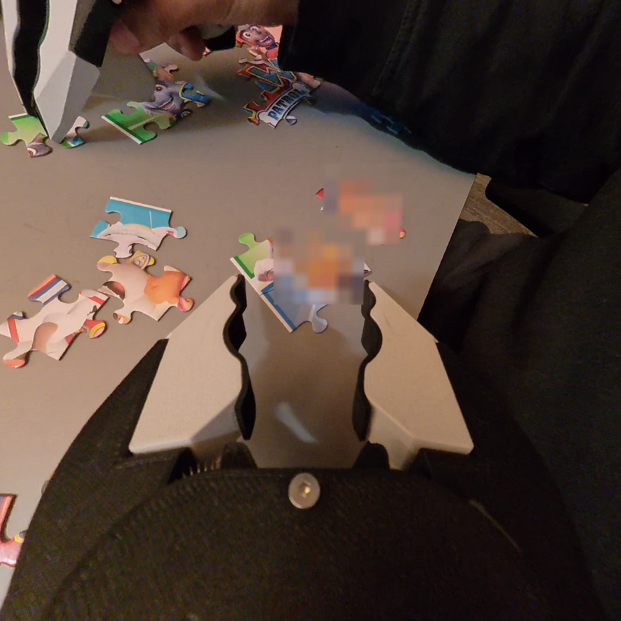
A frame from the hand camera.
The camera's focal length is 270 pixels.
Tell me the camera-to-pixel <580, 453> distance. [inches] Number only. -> 5.3
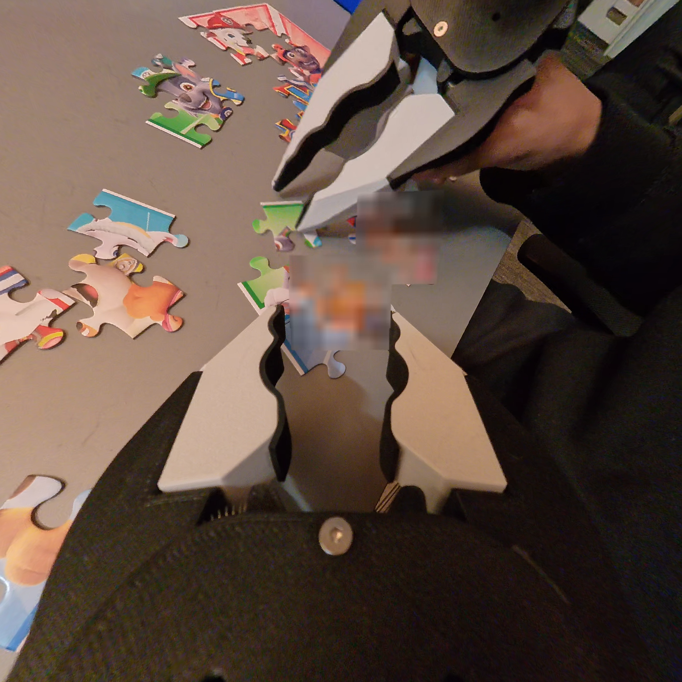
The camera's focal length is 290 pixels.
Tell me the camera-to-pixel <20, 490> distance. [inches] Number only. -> 4.0
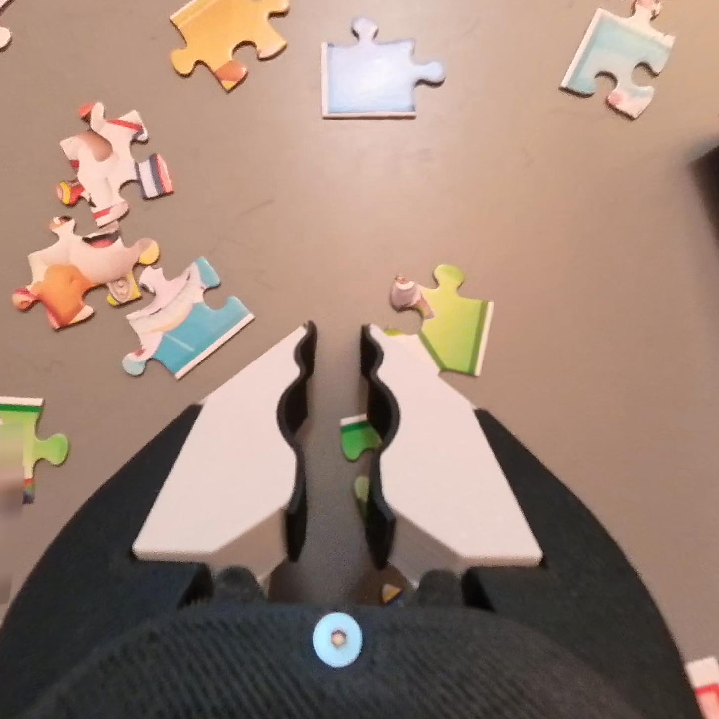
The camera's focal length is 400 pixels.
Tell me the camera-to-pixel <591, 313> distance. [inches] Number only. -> 6.4
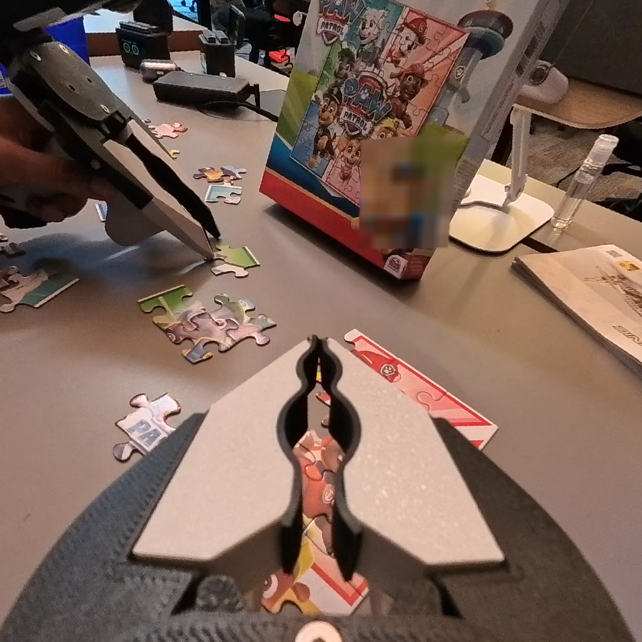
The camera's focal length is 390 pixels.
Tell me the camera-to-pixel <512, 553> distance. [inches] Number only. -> 2.4
